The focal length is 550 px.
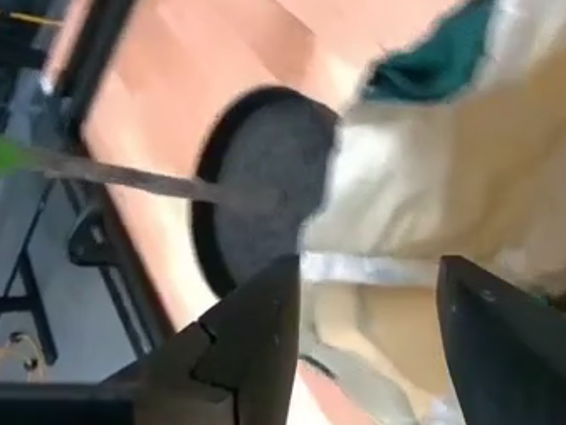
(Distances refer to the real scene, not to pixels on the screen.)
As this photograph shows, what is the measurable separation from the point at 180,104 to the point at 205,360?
1.641ft

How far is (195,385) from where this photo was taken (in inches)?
2.33

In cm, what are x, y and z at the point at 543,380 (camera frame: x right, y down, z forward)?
(3.2, 2.0, 6.5)

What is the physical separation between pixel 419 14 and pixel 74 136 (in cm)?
50.8

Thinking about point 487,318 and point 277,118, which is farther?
point 277,118

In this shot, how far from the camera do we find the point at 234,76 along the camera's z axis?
479 millimetres

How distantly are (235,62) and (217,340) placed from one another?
0.44m

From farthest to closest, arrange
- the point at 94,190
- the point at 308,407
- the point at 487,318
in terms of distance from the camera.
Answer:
the point at 94,190 → the point at 308,407 → the point at 487,318

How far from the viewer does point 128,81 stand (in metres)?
0.63

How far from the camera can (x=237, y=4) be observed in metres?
0.48

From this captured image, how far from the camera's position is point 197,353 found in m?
0.07

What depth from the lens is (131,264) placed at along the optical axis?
1.849ft

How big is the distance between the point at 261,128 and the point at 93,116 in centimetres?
44.1

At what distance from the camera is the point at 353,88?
1.236 feet

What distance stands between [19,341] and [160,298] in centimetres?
298.2

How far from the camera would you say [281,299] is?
3.30 inches

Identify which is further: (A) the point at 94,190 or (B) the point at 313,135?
(A) the point at 94,190

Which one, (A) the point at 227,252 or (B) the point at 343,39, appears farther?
(B) the point at 343,39

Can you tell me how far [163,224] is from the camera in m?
0.54

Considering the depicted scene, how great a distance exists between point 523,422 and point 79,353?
279.2 cm

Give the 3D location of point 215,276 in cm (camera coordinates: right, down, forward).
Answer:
(-3.9, 3.7, 32.4)

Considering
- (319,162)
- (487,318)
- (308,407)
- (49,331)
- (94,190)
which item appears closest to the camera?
(487,318)

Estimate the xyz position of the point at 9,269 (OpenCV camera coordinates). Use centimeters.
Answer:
(-161.7, 33.4, 333.9)
